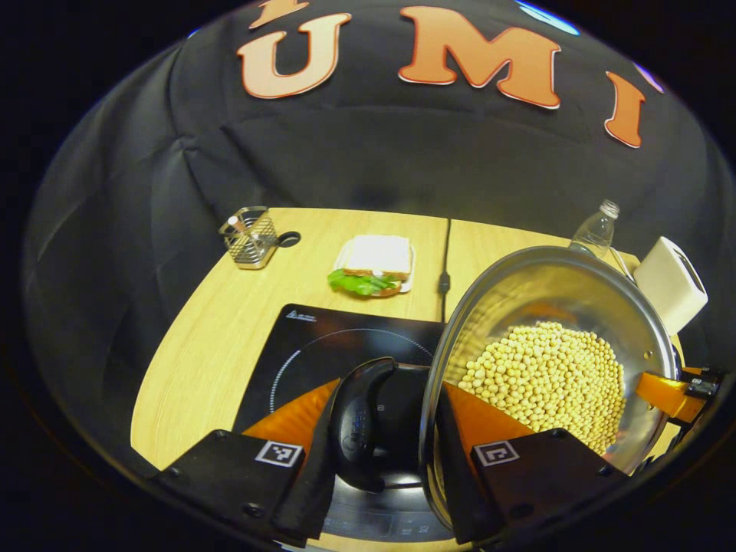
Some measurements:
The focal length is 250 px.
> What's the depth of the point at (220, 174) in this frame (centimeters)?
57.2 cm
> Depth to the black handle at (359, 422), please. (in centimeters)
9.2 cm
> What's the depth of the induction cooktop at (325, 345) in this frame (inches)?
11.1 in
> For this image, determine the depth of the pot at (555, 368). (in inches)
6.0 in
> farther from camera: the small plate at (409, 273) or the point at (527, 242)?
The point at (527, 242)
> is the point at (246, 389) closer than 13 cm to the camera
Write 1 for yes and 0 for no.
0
